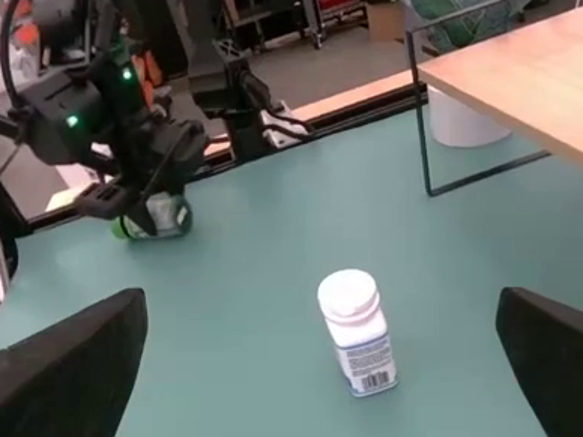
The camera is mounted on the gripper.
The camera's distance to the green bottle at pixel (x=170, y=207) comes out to 57.0 cm.
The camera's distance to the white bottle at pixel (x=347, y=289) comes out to 32.1 cm.
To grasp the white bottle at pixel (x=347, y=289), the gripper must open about 3.5 cm.
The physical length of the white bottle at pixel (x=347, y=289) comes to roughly 9.0 cm.
